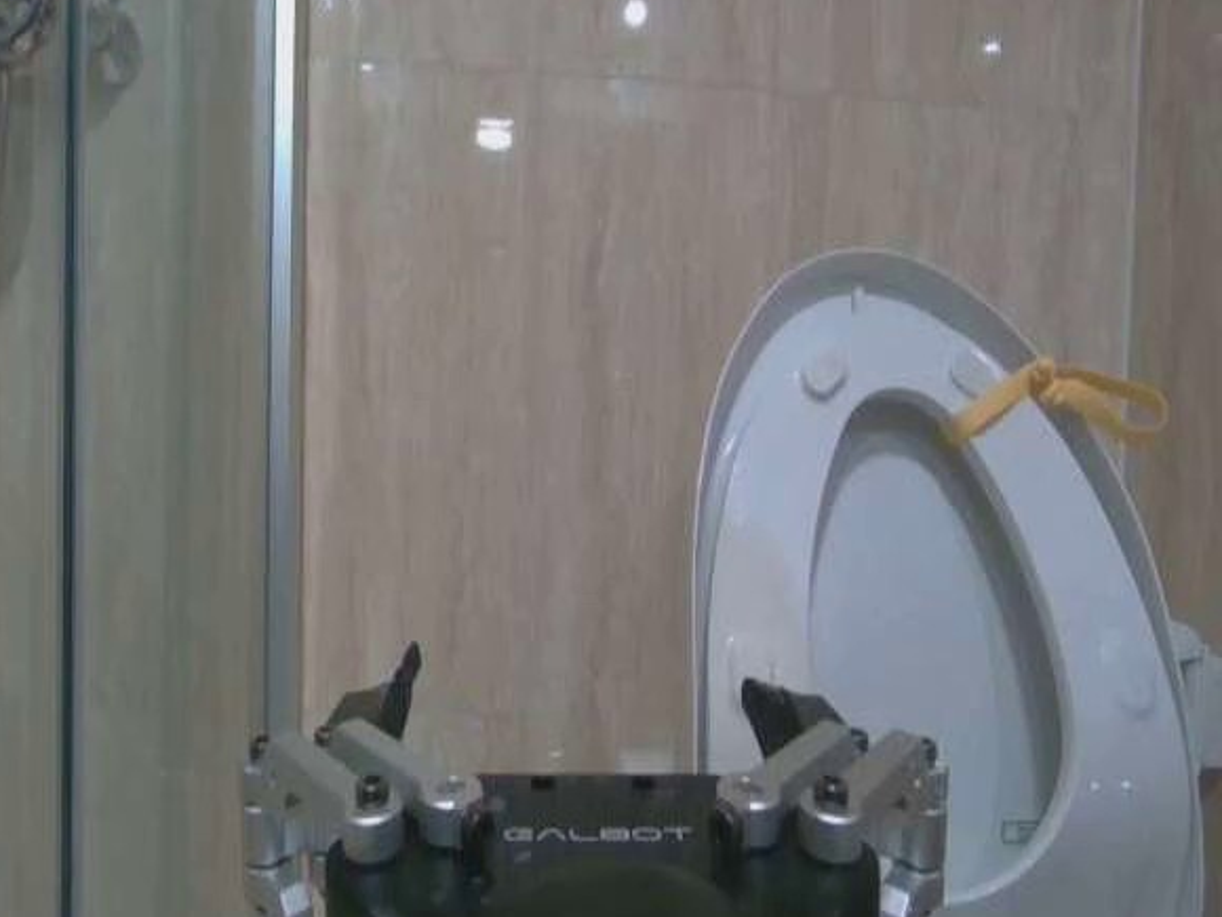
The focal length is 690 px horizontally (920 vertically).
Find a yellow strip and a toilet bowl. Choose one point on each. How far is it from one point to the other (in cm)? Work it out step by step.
Yellow strip: pixel (1056, 386), depth ≈ 58.1 cm
Toilet bowl: pixel (961, 593), depth ≈ 59.8 cm
Gap in the image plane ≈ 15.3 cm
Depth gap = 59.8 − 58.1 = 1.7 cm
Distance = √(gap in the image plane² + depth gap²) = √(15.3² + 1.7²) = 15.4 cm
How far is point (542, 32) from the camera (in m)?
0.871
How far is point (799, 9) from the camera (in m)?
0.890
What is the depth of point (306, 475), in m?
0.837
